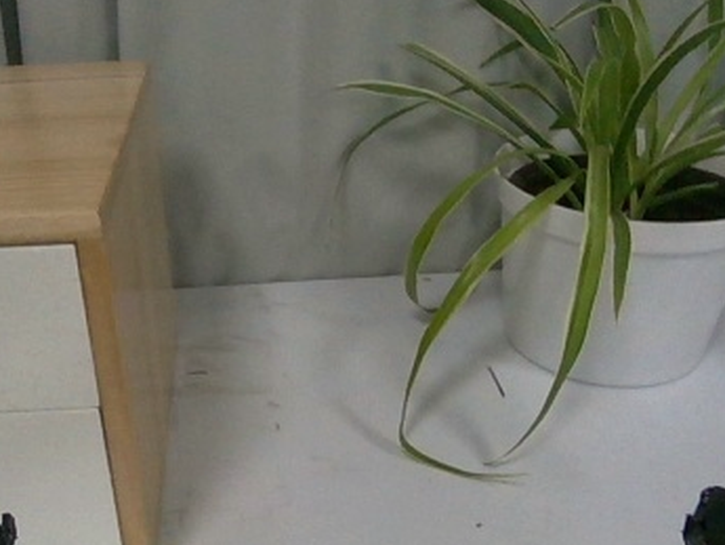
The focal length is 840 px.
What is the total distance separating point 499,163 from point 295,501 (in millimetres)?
273

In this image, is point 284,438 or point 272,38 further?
point 272,38

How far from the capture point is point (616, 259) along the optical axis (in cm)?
51.1

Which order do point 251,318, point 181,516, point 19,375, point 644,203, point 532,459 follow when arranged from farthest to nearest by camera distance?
point 251,318 > point 644,203 > point 532,459 > point 181,516 > point 19,375

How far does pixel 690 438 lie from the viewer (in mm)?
564

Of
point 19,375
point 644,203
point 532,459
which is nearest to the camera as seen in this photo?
point 19,375

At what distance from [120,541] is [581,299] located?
0.966 feet

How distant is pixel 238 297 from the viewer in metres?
0.724

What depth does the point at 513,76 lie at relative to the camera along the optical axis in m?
0.675

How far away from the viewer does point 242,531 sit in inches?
18.45

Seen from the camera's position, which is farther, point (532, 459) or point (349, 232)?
point (349, 232)

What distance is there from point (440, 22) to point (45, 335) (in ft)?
1.362

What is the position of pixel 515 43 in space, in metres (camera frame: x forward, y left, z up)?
(0.662, -0.112, 0.171)

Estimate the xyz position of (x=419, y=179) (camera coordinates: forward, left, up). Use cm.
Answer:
(70.6, -4.4, 7.5)

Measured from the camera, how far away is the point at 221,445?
1.768 feet

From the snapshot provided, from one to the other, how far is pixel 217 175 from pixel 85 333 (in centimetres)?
35.5

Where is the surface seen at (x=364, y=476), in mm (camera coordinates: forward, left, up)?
(517, -1, -127)

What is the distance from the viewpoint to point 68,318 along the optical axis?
1.093 ft

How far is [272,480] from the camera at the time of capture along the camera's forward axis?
0.509 meters

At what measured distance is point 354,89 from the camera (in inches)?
23.51

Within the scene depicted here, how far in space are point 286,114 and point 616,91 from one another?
242mm

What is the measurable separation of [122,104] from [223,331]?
0.838 feet

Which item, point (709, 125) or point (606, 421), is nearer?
point (606, 421)
